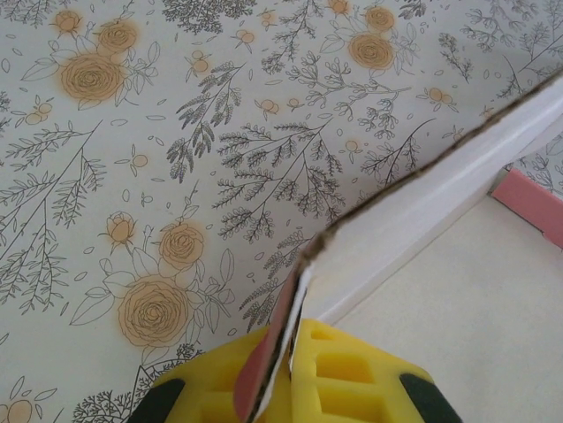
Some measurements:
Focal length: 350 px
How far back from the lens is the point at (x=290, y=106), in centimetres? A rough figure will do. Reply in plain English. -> The camera is separated from the point at (x=290, y=106) by 26 centimetres.
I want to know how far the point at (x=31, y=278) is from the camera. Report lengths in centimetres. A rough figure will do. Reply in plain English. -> The point at (x=31, y=278) lies at roughly 20 centimetres from the camera.
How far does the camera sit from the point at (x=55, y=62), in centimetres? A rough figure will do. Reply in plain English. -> The range from the camera to the point at (x=55, y=62) is 25 centimetres.
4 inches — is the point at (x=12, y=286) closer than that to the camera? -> No.
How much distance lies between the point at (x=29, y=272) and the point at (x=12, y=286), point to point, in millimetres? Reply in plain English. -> The segment joining the point at (x=29, y=272) and the point at (x=12, y=286) has a length of 11 millimetres.
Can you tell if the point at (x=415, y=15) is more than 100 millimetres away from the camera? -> Yes.
